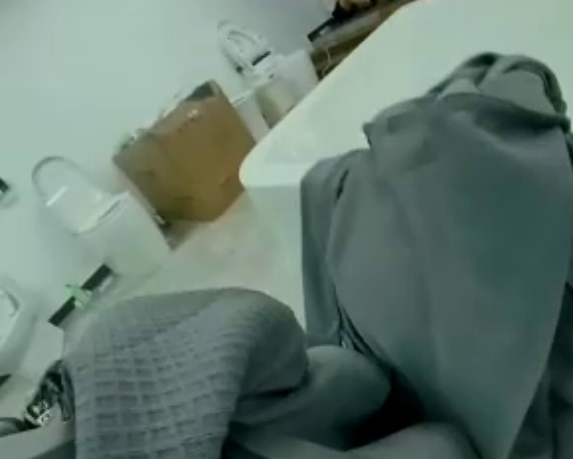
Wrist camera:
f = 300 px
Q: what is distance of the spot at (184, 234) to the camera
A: 175.5cm
